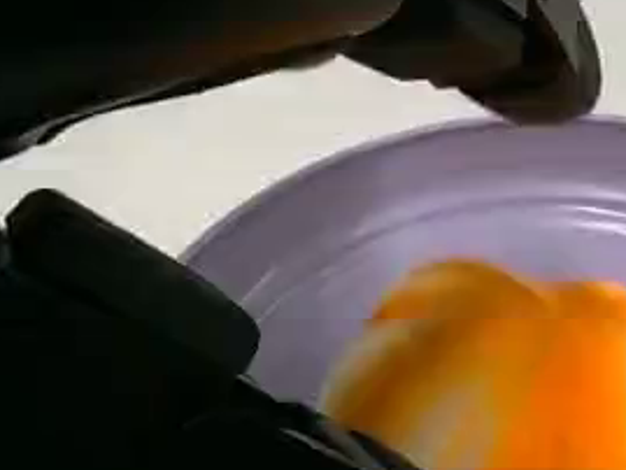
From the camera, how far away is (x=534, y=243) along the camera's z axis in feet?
0.75

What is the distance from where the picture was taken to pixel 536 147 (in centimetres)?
23.6

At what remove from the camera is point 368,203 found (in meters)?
0.24

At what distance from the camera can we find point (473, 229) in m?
0.23

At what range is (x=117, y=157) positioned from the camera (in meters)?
0.30

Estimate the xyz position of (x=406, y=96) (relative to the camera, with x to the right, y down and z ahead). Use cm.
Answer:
(3.1, -4.6, 30.1)

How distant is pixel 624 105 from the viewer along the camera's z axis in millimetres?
277

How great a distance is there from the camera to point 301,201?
0.23 meters

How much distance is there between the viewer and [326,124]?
0.30 meters

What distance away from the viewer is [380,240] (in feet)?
0.77
